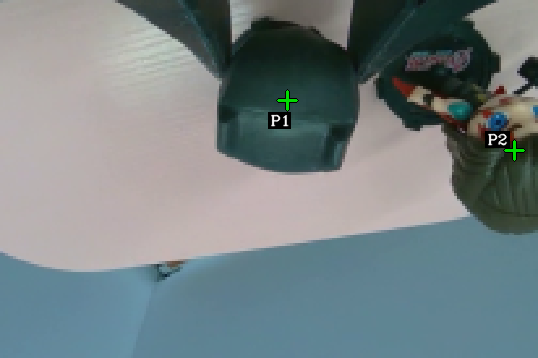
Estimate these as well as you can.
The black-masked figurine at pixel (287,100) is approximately 4.1 cm in width.
